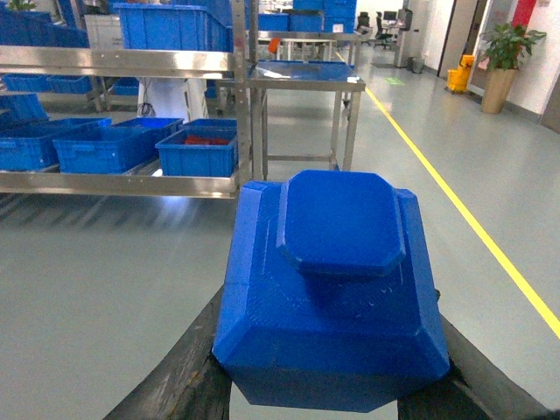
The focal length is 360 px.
How much further away from here is the spot at (157, 136) than the spot at (414, 307)? [millimetres] -> 2012 mm
Do you think the spot at (267, 301) or the spot at (352, 98) is closer to the camera? -> the spot at (267, 301)
What depth would a depth sensor at the camera report for the spot at (227, 281)? [millimetres] -> 71 mm
Is distance camera to the spot at (399, 343) smaller than 30 mm? -> no
How far away does the spot at (283, 354) sit from the point where this was shot? [millimetres] -> 67 mm
